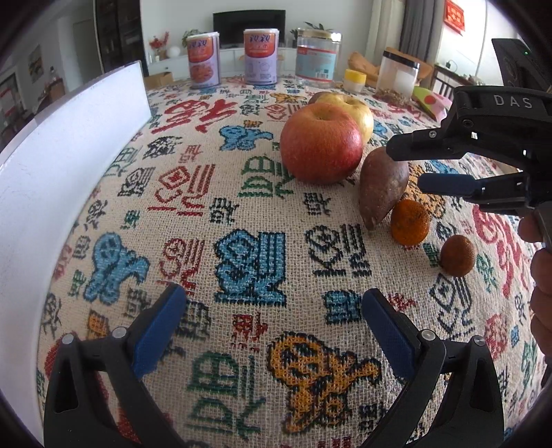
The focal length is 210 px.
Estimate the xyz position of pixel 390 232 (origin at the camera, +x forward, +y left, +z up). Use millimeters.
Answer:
(143, -88, -3)

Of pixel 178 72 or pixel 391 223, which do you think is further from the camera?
pixel 178 72

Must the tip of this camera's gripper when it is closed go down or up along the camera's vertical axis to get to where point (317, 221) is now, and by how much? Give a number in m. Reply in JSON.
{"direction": "up", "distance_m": 0.040}

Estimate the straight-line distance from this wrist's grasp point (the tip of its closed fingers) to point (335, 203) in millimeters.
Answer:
76

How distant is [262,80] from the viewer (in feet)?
1.087

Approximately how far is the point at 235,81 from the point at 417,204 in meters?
0.417

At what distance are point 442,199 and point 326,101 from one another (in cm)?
15.4

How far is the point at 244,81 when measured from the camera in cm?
36.1

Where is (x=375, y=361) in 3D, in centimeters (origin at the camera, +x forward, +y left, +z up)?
(8.9, -5.5, -7.2)

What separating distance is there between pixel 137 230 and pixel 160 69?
3029 millimetres

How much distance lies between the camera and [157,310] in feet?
0.260

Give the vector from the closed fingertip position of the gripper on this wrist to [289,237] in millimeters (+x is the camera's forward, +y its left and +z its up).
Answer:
(7, -11, 29)

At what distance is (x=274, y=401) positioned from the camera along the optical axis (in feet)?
0.258

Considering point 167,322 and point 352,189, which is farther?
point 352,189

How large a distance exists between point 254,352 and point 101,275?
11.8 centimetres

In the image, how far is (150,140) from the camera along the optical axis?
0.710 ft

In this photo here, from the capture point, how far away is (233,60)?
193.9 cm

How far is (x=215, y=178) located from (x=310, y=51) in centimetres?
33.5

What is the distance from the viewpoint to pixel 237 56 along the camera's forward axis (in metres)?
1.897

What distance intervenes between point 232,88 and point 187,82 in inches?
6.79

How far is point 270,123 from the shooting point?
23.5 cm

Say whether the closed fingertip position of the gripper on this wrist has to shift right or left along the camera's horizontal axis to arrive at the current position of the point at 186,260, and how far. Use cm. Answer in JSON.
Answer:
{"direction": "left", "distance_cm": 5.4}

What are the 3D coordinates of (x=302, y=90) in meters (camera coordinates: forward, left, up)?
(0.329, -0.053, 0.252)

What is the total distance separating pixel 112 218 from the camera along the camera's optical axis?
14.3 centimetres

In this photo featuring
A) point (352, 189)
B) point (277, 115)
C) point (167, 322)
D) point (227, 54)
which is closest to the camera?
point (167, 322)

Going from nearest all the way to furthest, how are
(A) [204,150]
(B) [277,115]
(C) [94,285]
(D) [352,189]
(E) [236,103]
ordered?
(C) [94,285]
(D) [352,189]
(A) [204,150]
(B) [277,115]
(E) [236,103]

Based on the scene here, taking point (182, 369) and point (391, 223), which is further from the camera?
point (391, 223)
